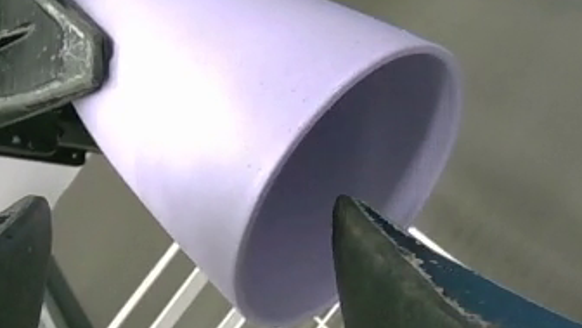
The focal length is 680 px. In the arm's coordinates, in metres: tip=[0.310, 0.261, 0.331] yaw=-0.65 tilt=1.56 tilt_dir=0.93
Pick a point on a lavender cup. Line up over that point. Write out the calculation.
Lavender cup: at (243, 113)
Spot straight below the gripper: (190, 210)
Gap right in the image ~ 0.025 m
Gap up in the image ~ 0.007 m
Image right, in the arm's axes = (cos(yaw), sin(yaw)) = (cos(-0.65), sin(-0.65)) = (0.796, -0.605)
Image up, in the arm's axes = (-sin(yaw), cos(yaw)) = (0.605, 0.796)
Move = gap right * image right + gap up * image up = 0.025 * (0.796, -0.605) + 0.007 * (0.605, 0.796) = (0.024, -0.010) m
New position = tip + move = (0.310, 0.261) + (0.024, -0.010) = (0.334, 0.251) m
Distance to move = sqrt(0.024**2 + (-0.010)**2) = 0.026 m
Lined up before the move (within 0.02 m)? 0.026 >= 0.02, so no
